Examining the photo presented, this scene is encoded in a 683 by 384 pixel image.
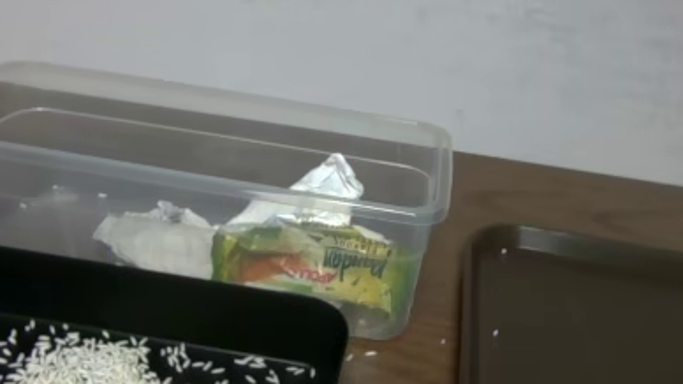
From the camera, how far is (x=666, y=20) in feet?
1.720

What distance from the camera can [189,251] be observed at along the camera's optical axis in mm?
330

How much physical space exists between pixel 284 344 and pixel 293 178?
0.479ft

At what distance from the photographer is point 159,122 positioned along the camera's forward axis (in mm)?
437

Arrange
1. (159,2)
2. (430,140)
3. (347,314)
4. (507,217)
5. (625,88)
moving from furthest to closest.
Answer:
1. (159,2)
2. (625,88)
3. (507,217)
4. (430,140)
5. (347,314)

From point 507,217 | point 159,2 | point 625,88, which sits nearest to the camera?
point 507,217

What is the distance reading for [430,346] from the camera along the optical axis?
34.7cm

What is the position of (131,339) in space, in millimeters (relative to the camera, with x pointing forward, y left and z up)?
(331, 119, -84)

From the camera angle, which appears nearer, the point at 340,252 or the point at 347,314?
the point at 340,252

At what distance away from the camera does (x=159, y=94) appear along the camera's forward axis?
43.0 centimetres

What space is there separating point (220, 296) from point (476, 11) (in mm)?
383

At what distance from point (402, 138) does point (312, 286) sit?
0.431 ft

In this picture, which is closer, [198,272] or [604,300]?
[198,272]

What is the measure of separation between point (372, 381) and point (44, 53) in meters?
0.531

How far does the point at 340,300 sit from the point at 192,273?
88mm

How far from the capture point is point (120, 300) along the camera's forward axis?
0.328 meters

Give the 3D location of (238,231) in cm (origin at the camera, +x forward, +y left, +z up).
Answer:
(31.5, 5.5, -2.2)

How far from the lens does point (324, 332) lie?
0.312 metres

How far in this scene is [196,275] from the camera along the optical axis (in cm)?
34.1

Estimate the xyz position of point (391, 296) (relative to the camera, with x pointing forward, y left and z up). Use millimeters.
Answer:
(328, -29, -61)

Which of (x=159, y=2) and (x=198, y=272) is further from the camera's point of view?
(x=159, y=2)

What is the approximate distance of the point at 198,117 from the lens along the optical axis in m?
0.431

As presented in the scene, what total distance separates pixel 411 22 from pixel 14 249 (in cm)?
39.6
